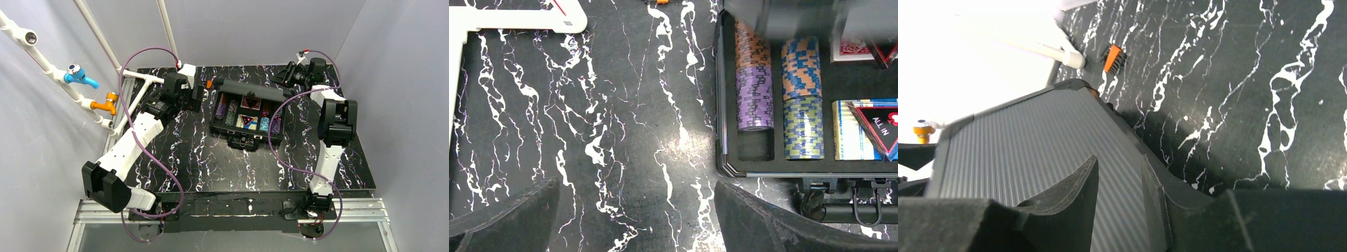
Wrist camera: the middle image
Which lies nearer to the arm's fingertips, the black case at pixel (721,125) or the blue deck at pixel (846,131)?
the black case
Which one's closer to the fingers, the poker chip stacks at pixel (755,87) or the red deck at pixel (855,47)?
the poker chip stacks
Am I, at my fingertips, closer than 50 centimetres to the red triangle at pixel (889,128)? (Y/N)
Y
